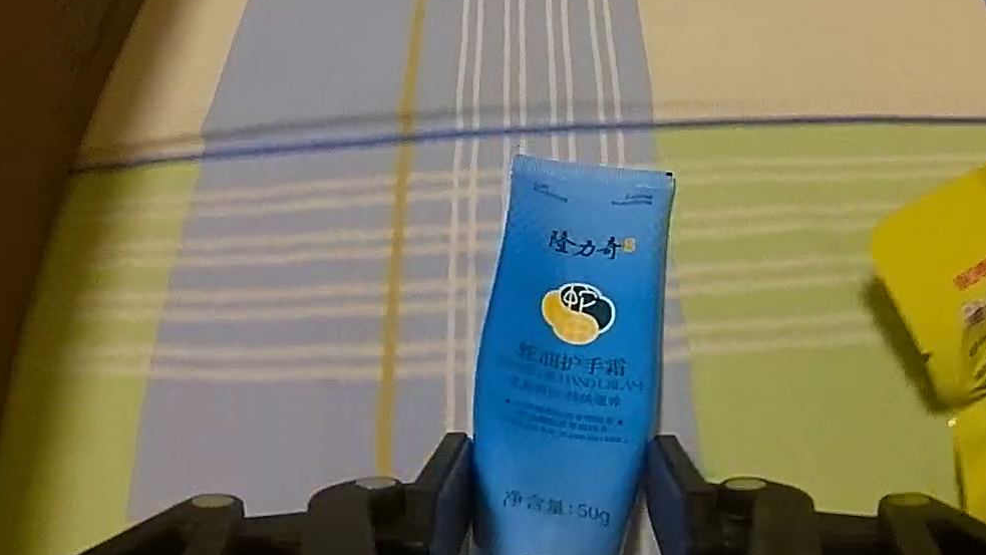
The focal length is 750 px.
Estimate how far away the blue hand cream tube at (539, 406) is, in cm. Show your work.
Actual size ≈ 4.0 cm
Opposite edges: (473, 402), (656, 414)
Size in the image = √((656 - 473)² + (414 - 402)²) = 183 px
Depth = focal length · actual size / size in the image = 750 · 4.0 / 183 = 16.4 cm
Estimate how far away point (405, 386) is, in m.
0.181
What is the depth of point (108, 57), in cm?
23.7
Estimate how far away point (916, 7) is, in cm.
25.3
